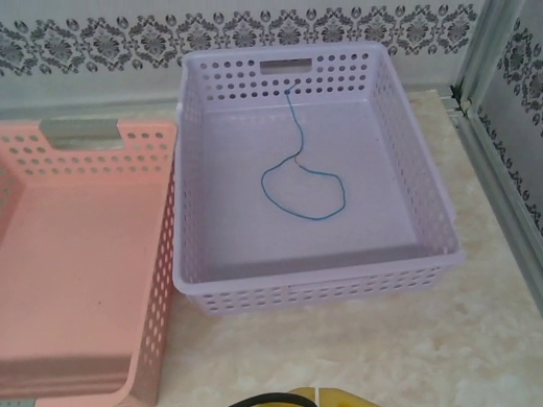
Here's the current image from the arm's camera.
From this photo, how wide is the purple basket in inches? 10.0 inches.
